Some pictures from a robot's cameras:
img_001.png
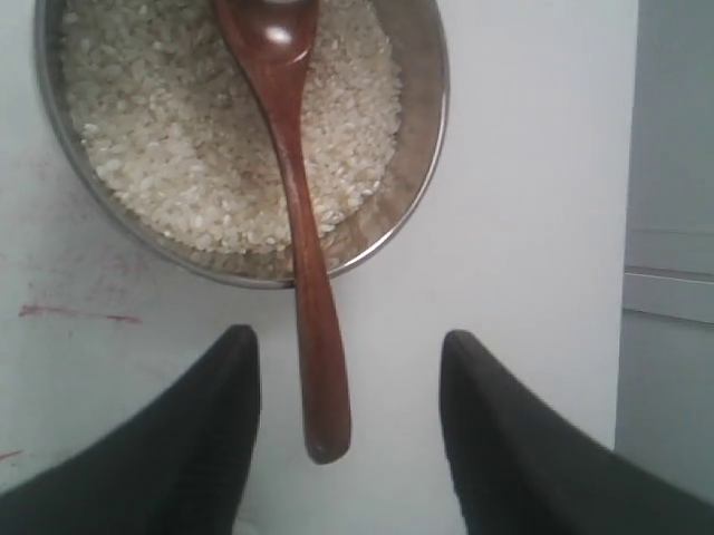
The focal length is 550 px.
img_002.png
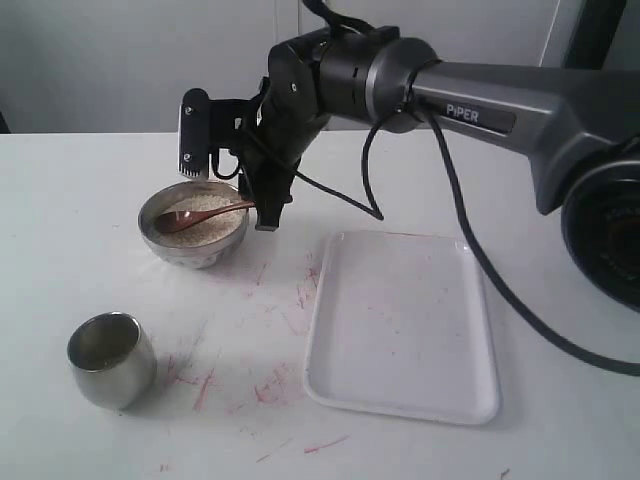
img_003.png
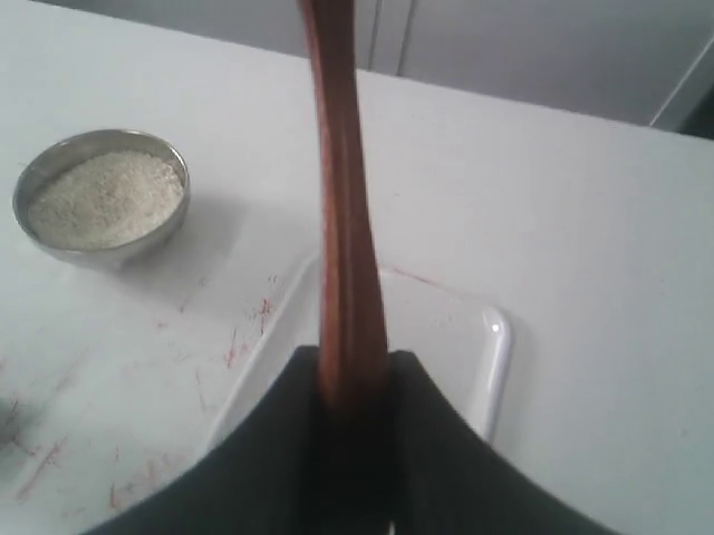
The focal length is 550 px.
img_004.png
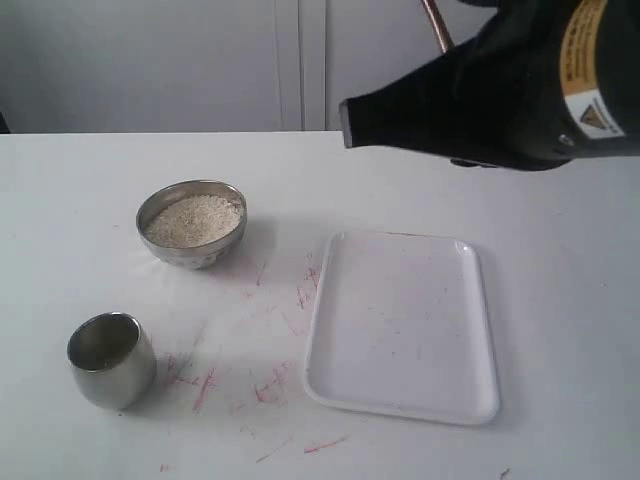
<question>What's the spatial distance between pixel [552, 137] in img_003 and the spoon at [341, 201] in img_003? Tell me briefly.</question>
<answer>About 600 millimetres apart.</answer>
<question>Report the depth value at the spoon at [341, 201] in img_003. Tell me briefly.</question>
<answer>It's 100 millimetres away.</answer>
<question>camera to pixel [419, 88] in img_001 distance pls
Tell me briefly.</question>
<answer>Somewhere near 228 millimetres.</answer>
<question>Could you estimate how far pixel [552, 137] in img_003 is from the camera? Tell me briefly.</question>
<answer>It's roughly 642 millimetres from the lens.</answer>
